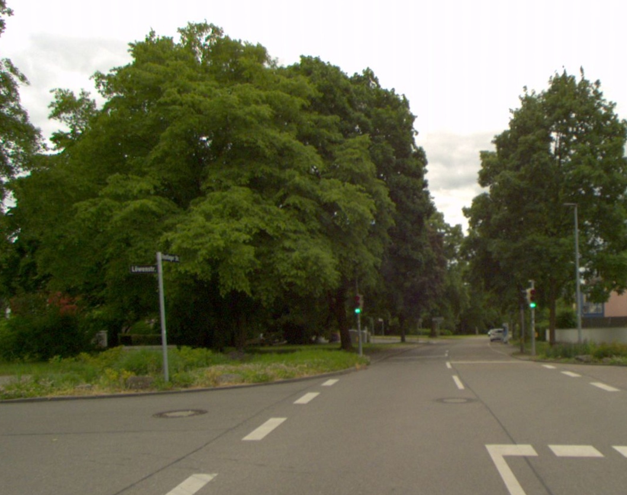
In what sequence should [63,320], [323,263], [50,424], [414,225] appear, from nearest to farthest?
[50,424], [323,263], [63,320], [414,225]

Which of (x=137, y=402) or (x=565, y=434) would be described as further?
(x=137, y=402)

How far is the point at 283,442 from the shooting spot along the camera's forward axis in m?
7.27

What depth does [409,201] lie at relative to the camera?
2980 centimetres

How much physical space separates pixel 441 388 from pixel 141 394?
664cm

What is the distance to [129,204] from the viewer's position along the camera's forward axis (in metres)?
20.9

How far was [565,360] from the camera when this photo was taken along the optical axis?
1812cm

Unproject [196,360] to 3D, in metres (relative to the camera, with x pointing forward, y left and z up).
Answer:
(16.79, 3.30, -3.41)

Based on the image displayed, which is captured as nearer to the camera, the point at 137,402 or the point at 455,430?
the point at 455,430

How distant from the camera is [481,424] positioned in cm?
793

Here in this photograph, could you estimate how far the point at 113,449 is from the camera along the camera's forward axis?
293 inches

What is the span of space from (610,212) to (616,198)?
886 millimetres

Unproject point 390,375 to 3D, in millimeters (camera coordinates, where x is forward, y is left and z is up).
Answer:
(15859, -2406, -3861)

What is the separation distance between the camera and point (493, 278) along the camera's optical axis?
41021mm

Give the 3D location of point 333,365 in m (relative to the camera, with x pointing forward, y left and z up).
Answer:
(15.90, -0.70, -3.50)

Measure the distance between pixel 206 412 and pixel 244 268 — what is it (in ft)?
34.0

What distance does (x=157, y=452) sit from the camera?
7.11 meters

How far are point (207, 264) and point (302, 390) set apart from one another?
25.1 feet

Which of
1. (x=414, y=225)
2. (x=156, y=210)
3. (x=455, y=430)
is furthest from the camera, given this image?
(x=414, y=225)

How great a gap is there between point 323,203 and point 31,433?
53.7ft

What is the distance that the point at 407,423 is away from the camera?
809 cm

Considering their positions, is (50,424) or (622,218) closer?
(50,424)

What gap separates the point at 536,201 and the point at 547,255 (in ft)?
13.5
